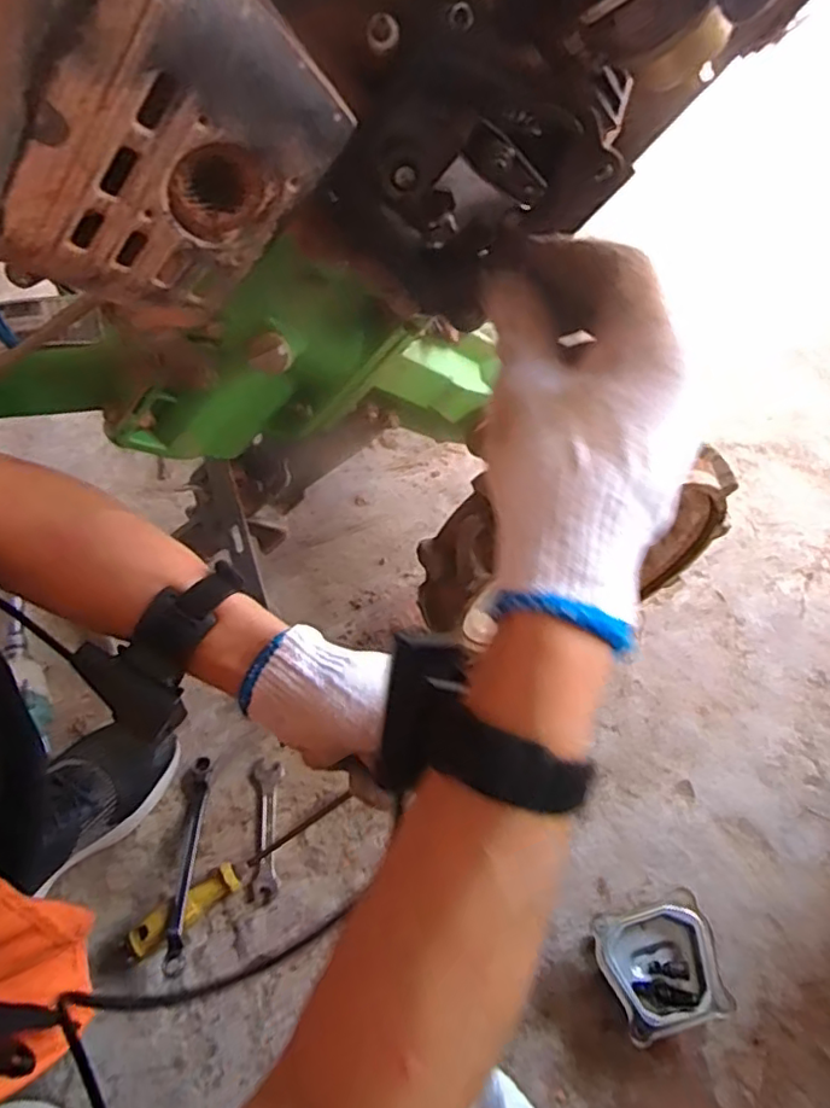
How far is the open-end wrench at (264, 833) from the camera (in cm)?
72.8
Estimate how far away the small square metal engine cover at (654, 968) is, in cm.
66.4
